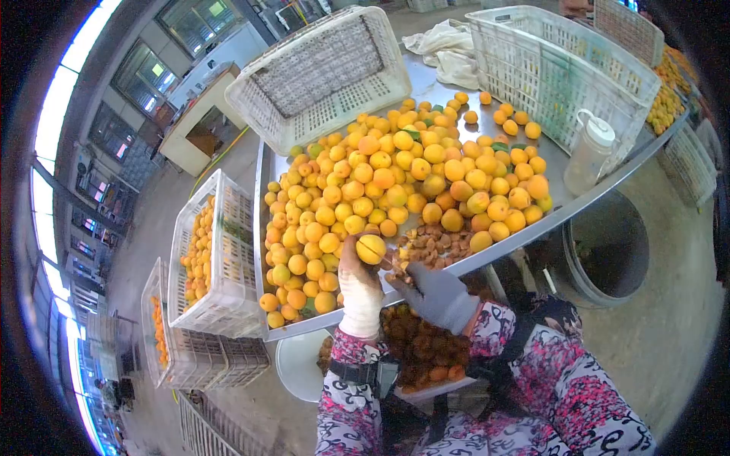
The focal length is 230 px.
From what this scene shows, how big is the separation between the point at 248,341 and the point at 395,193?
0.937 metres

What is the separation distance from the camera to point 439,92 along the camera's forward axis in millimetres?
653

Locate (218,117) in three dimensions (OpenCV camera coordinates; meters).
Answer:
(-1.911, -1.342, 2.078)

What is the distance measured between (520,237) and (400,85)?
2.049 feet

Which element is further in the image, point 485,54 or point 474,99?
point 474,99

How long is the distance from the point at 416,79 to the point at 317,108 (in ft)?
1.315

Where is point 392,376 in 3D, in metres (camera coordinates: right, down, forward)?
(0.021, 0.210, 0.284)

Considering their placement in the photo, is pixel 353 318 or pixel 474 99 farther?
pixel 474 99

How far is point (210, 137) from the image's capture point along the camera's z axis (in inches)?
73.47

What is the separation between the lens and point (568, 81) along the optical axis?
28.5 centimetres

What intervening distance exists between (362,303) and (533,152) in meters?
0.492

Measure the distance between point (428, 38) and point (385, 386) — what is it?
3.540 ft

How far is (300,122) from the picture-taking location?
32.03 inches

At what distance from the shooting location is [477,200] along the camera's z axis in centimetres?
40.9

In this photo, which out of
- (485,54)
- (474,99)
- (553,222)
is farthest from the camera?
(474,99)

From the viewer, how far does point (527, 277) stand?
0.674 meters

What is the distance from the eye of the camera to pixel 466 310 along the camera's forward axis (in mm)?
270

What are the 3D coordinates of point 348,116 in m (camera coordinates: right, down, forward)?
(-0.097, -0.380, 0.720)

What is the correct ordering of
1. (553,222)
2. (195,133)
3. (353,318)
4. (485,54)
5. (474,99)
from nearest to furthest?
(353,318) → (553,222) → (485,54) → (474,99) → (195,133)

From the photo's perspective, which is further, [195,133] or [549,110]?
[195,133]

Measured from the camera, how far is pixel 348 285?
310 mm

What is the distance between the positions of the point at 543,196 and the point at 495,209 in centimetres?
12.1

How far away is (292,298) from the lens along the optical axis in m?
0.476
